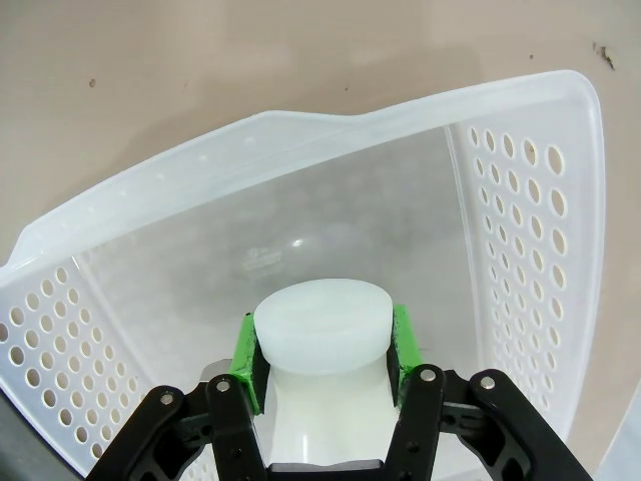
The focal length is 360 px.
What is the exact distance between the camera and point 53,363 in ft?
0.417

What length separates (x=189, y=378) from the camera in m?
0.188

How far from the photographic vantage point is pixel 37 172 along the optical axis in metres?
0.136

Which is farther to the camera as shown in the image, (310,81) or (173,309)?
(173,309)

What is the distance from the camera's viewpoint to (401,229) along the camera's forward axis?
155 mm

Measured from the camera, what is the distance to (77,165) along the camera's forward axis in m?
0.137

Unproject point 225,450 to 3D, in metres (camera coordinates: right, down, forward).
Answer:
(-0.023, 0.048, 0.075)

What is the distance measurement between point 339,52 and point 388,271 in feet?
0.314

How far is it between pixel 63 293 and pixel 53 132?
7.7cm

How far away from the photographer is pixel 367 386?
0.124 metres

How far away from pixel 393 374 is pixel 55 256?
0.111 m

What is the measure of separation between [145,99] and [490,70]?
0.142 meters

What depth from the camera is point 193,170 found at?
69mm

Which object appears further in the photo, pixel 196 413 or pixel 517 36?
pixel 517 36

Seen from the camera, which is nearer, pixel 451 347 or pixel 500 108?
pixel 500 108

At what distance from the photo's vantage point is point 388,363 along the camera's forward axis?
12.9 cm

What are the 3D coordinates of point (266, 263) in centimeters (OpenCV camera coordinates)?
(-2.4, 0.7, 16.0)

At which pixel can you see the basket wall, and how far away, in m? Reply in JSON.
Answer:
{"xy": [521, 200], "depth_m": 0.107}
